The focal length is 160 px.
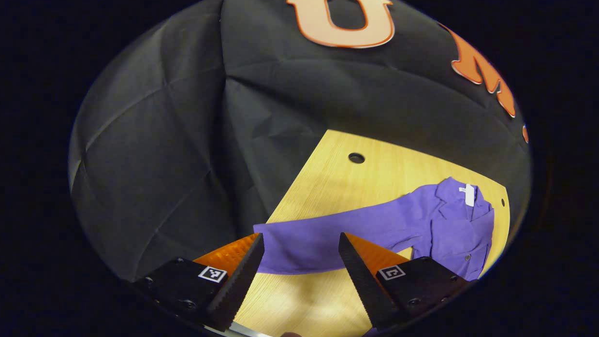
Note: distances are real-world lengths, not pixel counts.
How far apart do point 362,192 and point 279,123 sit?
1.526 feet

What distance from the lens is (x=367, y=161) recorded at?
0.476 meters

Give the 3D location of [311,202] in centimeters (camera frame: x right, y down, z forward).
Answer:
(2.9, 9.2, 36.3)

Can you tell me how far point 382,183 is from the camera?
1.305 feet

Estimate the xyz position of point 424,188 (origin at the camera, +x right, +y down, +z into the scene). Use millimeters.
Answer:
(376, 68, 348)

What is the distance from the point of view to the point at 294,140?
69.2 cm

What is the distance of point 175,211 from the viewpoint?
1.346 ft

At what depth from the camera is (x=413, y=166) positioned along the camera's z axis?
440mm

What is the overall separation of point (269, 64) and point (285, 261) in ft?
2.085

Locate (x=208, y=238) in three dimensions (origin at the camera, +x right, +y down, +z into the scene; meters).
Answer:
(-0.425, 0.368, 0.561)

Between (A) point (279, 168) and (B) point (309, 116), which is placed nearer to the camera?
(B) point (309, 116)

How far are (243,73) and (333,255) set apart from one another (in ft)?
2.305

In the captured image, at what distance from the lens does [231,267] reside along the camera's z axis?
78 millimetres

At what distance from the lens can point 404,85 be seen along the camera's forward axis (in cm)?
30.4

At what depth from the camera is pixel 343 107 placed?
48.4cm

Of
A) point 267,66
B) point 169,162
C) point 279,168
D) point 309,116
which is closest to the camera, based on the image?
point 169,162

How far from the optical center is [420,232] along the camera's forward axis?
25.6cm

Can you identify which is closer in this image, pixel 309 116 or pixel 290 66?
pixel 290 66

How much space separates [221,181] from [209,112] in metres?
0.331

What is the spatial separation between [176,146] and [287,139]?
1.535ft

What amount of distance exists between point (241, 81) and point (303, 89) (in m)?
0.262

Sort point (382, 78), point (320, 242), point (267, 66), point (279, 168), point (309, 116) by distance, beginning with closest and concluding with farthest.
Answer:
point (320, 242) < point (382, 78) < point (267, 66) < point (309, 116) < point (279, 168)

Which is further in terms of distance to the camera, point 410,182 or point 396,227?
point 410,182
